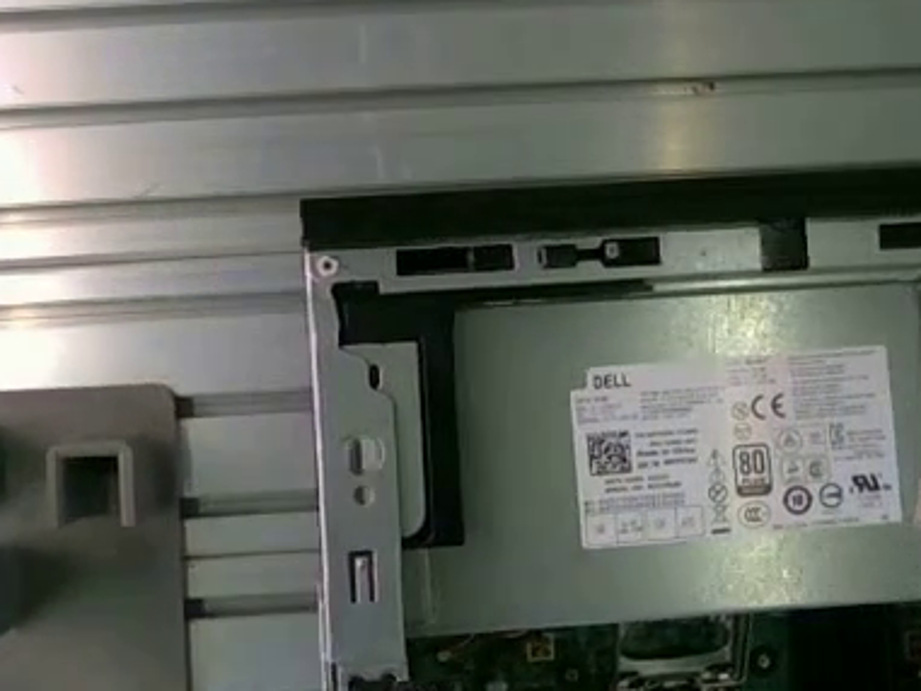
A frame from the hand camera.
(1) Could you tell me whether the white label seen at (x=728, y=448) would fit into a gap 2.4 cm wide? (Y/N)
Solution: N.
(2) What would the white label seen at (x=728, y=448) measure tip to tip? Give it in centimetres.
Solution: About 7.6 cm.
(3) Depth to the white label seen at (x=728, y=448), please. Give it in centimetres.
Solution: About 22.4 cm.
